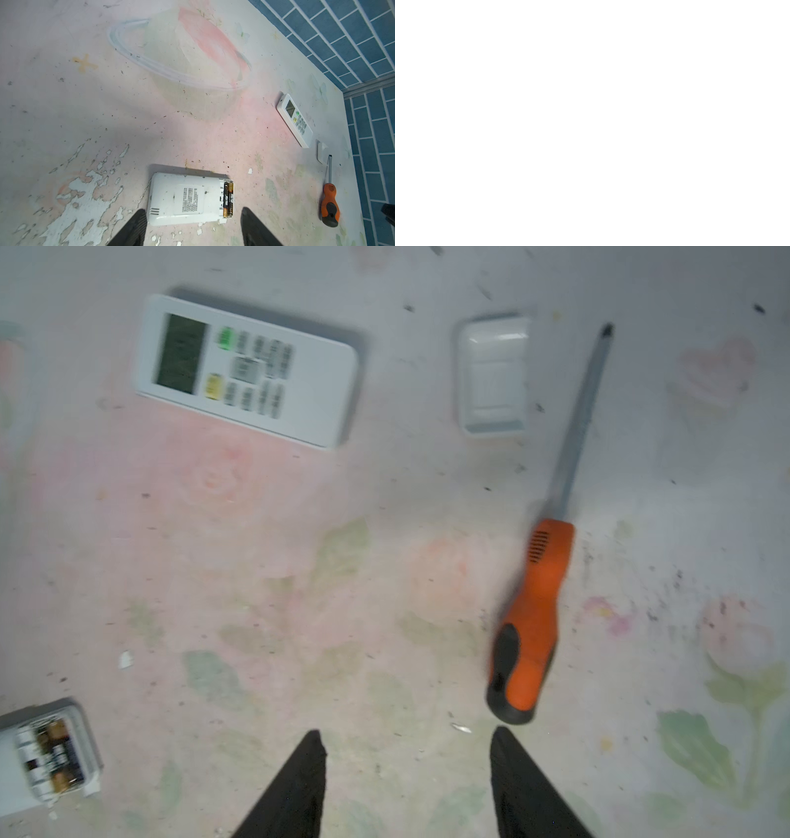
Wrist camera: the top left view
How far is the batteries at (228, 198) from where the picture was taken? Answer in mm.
Approx. 208 millimeters

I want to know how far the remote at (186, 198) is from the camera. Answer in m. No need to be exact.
Approx. 0.17 meters

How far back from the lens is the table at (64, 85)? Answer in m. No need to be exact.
Approx. 0.15 meters

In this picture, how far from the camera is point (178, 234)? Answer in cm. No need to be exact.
Approx. 18 centimeters

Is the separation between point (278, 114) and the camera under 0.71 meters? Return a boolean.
True

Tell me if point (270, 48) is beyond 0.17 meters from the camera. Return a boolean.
True

